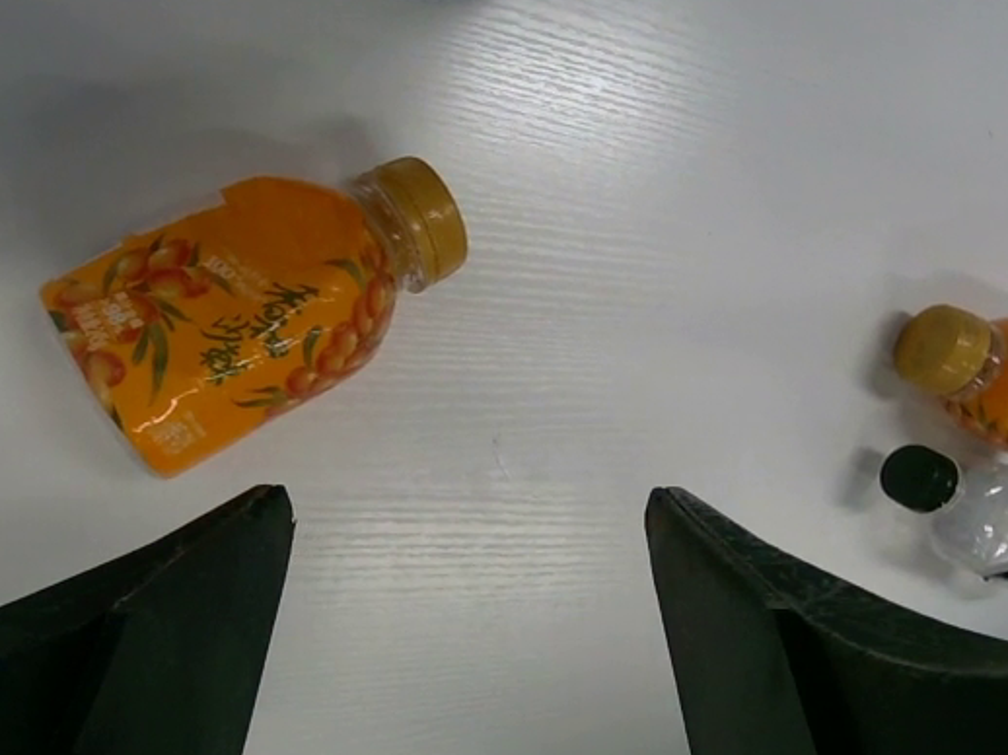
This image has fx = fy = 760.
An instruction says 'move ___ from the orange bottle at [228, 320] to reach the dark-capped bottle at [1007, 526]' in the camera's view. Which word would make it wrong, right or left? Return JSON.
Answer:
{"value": "left"}
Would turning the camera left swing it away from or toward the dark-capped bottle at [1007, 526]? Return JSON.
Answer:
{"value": "away from"}
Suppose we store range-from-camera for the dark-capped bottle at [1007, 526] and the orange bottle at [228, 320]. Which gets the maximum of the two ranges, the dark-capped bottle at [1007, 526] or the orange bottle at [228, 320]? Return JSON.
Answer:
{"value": "the dark-capped bottle"}
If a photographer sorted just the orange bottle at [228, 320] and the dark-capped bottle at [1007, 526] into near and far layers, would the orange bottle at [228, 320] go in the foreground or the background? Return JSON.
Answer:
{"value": "the foreground"}
